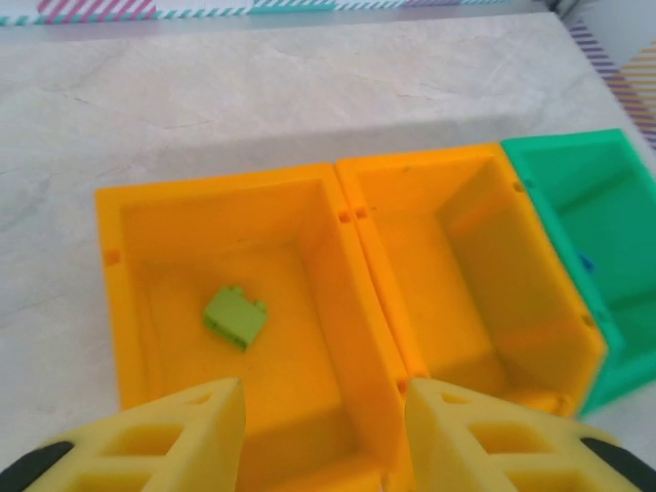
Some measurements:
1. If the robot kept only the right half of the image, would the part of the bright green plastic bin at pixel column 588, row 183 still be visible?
Yes.
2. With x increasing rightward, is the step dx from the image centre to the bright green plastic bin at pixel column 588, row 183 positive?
Yes.
